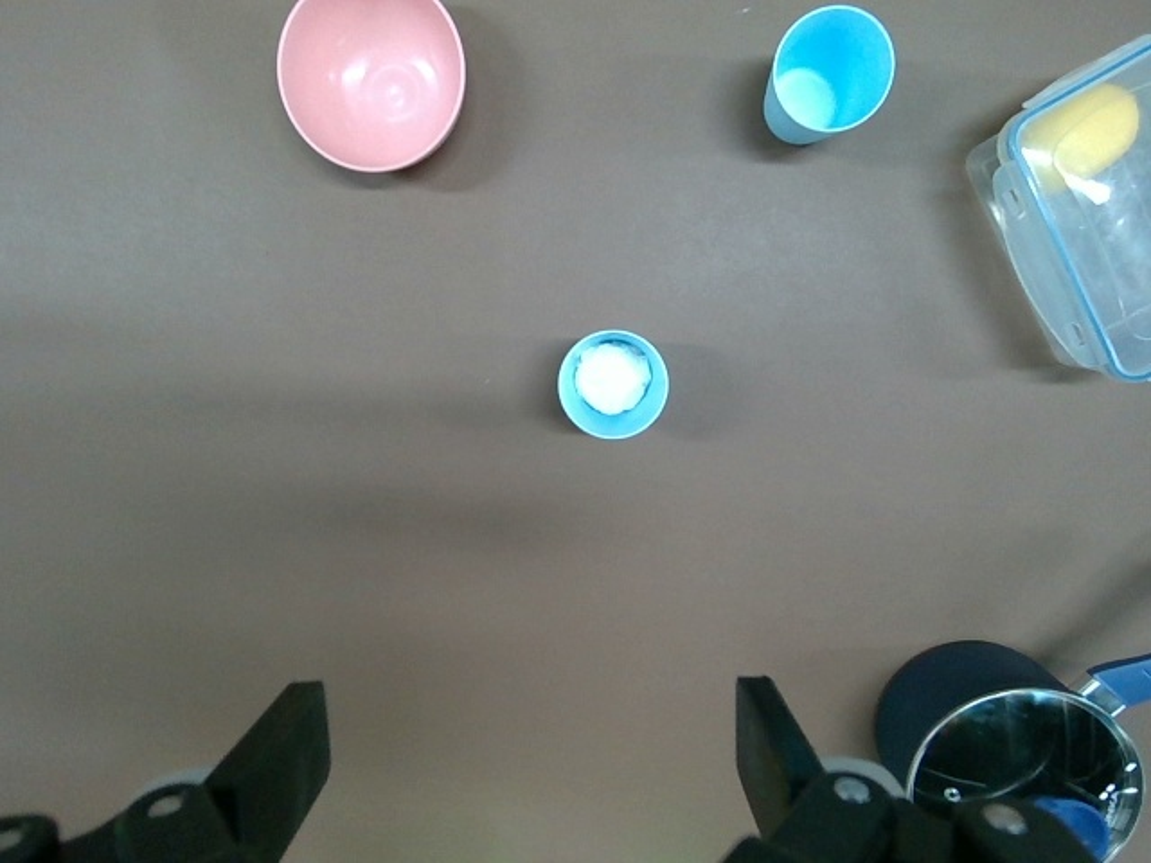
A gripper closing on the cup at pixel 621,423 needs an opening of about 8.1 centimetres.
